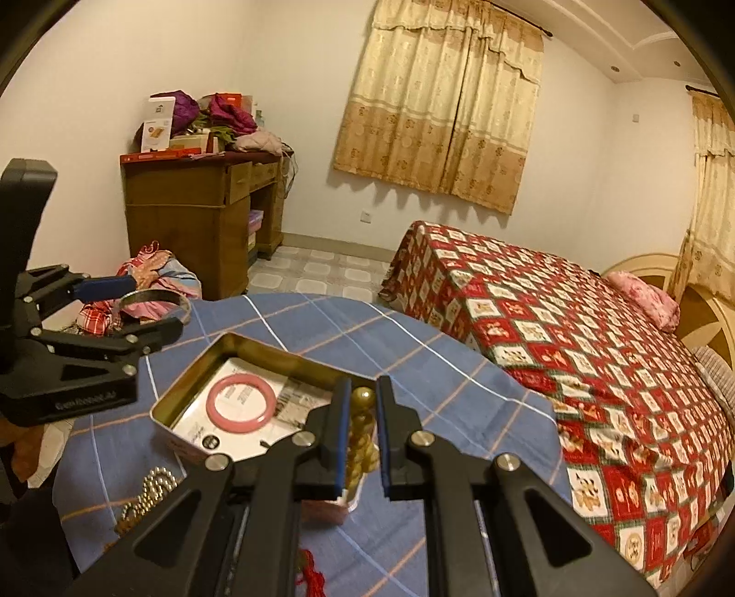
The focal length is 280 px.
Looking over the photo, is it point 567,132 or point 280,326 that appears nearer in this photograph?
point 280,326

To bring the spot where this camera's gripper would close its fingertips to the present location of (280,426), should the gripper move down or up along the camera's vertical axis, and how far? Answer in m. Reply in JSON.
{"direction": "down", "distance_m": 0.082}

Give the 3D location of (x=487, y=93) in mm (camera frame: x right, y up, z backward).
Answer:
(988, 1684, -1497)

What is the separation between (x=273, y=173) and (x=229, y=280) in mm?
809

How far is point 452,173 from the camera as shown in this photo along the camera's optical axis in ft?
6.175

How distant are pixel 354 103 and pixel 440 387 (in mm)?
2051

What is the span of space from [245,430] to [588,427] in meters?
0.475

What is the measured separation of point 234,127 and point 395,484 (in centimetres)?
164.5

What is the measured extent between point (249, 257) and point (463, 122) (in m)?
1.865

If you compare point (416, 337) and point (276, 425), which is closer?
point (276, 425)

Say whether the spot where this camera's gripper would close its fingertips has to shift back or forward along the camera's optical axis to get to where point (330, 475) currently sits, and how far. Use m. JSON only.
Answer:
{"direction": "back", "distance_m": 0.061}

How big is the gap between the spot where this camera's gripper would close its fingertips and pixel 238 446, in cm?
18.6

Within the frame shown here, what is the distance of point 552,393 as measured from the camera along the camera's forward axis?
1.218ft

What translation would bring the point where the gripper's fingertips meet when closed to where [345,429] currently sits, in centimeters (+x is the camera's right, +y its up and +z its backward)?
(-0.5, -0.1, 4.3)

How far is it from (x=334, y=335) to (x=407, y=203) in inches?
77.75

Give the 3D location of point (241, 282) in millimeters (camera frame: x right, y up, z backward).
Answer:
(-635, 169, -1432)

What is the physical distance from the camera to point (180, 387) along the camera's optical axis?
237 mm

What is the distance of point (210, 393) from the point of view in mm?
273

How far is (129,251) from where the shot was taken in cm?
105.3

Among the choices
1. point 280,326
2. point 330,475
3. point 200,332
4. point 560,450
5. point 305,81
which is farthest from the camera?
point 305,81

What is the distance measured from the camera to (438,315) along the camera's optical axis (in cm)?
84.3

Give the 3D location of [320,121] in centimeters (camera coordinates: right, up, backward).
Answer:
(-28.9, 144.0, -174.6)

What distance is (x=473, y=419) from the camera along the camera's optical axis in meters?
0.319

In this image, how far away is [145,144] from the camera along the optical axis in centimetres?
79.3

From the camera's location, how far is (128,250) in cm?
104.0

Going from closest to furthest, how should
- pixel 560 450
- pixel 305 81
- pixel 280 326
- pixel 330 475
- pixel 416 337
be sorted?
1. pixel 330 475
2. pixel 560 450
3. pixel 280 326
4. pixel 416 337
5. pixel 305 81

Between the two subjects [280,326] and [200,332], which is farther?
[280,326]
